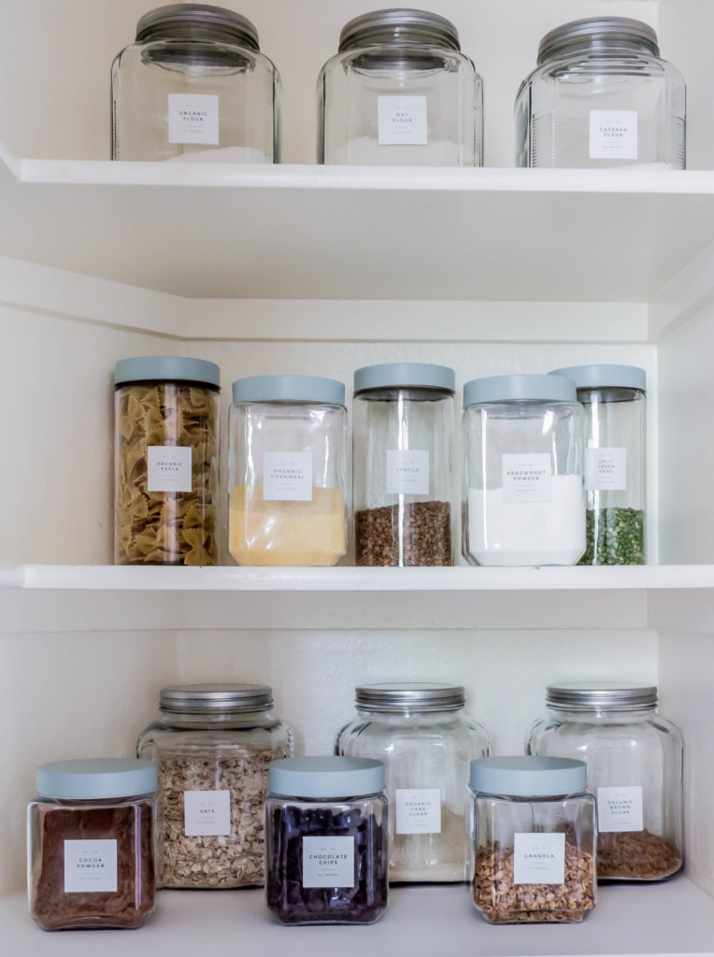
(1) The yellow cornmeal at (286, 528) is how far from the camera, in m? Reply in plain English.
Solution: The yellow cornmeal at (286, 528) sits 1.48m from the camera.
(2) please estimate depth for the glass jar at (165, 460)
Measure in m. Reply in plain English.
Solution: Relative to the camera, the glass jar at (165, 460) sits at a depth of 1.52m.
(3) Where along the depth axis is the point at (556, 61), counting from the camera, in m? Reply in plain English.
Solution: The distance from the camera to the point at (556, 61) is 1.50m.
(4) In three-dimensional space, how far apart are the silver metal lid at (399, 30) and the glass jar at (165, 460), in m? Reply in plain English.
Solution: The straight-line distance between the silver metal lid at (399, 30) and the glass jar at (165, 460) is 0.48m.
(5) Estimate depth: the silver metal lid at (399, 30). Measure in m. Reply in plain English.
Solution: The estimated depth of the silver metal lid at (399, 30) from the camera is 1.49m.
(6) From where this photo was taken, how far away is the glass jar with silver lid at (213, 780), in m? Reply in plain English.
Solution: The camera is separated from the glass jar with silver lid at (213, 780) by 1.55m.
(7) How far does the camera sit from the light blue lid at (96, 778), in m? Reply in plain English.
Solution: Relative to the camera, the light blue lid at (96, 778) sits at a depth of 1.42m.
